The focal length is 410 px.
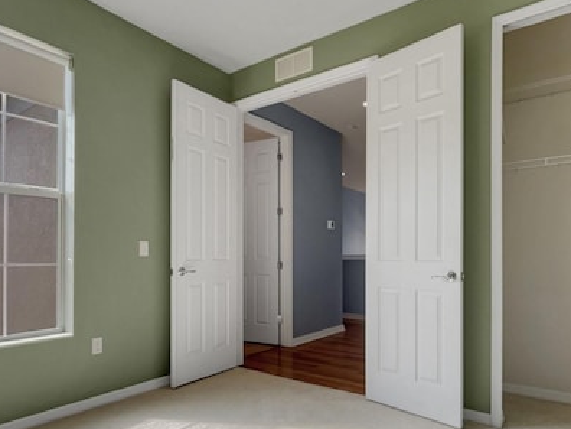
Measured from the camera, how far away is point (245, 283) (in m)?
5.12

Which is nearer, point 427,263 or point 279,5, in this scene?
point 427,263

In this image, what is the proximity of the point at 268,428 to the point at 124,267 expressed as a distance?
159cm

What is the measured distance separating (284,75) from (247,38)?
0.42 metres

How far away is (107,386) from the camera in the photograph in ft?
9.38

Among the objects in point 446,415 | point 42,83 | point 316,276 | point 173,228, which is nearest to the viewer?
point 446,415

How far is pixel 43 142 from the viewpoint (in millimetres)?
3701

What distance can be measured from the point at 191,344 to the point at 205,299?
1.30ft

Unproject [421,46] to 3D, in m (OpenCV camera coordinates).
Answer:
(0.89, -1.06, 2.73)

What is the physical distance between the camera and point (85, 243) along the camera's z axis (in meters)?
2.85

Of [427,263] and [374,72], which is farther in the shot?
[374,72]

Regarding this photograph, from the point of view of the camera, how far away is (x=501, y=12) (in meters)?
2.59

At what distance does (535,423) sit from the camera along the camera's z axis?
233 centimetres

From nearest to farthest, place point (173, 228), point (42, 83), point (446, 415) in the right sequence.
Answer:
point (446, 415) → point (42, 83) → point (173, 228)

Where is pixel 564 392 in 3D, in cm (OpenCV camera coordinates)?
(201, 128, 271)

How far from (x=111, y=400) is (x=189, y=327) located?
784 mm

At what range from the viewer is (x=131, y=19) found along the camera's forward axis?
3.25 metres

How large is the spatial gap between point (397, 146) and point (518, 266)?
4.46 ft

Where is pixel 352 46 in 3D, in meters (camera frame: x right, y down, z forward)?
(0.53, -1.27, 3.29)

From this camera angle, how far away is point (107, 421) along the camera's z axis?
2.52m

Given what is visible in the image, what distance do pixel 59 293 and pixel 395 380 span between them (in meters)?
2.36

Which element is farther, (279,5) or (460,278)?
(279,5)

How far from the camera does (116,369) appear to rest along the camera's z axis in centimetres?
293
